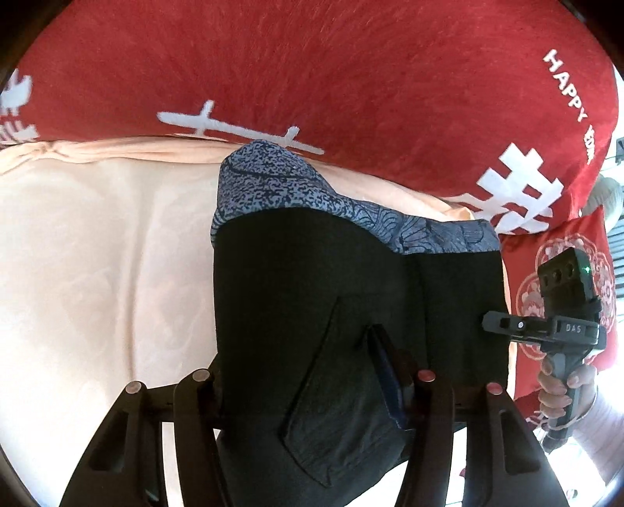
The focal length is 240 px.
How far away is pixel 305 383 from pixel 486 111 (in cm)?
28.0

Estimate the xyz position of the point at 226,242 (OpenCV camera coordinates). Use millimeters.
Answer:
(-37, -10, 98)

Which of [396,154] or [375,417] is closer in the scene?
[375,417]

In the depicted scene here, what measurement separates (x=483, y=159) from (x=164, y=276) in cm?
36.7

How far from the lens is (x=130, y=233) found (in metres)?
0.18

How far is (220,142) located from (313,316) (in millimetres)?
198

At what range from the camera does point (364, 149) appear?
0.662ft

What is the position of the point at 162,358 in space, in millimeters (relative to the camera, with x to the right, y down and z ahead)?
(-133, 83, 171)

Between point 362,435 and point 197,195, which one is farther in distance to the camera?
point 197,195

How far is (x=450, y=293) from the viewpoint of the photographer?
0.593ft

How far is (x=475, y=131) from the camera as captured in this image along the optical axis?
0.597ft

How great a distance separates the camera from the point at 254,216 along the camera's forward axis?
9.8cm

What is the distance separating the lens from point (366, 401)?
0.337 ft

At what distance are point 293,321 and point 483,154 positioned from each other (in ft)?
0.94

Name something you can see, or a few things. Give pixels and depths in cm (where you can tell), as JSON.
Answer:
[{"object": "black pants", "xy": [312, 296], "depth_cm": 9.6}, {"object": "blue-grey patterned band", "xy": [273, 187]}, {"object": "peach blanket", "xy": [98, 254]}]

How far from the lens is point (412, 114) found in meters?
0.17

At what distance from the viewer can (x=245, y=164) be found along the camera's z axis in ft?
0.35
